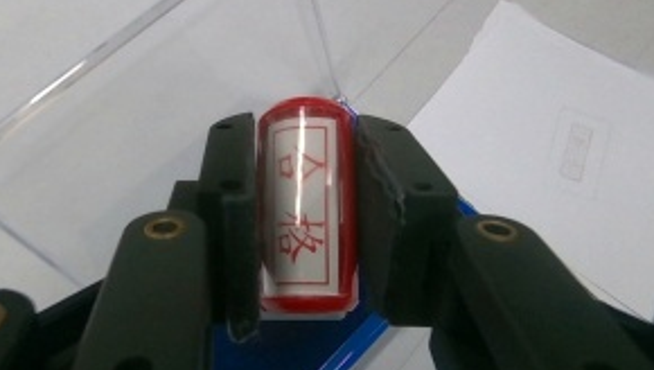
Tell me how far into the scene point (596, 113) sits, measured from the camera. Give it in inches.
~9.8 in
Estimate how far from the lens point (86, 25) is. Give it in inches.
~10.0 in
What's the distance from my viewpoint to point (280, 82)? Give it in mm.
~247 mm
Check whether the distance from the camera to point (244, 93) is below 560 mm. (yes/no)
yes
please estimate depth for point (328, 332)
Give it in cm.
~18.8 cm
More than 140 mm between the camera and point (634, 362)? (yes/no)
no
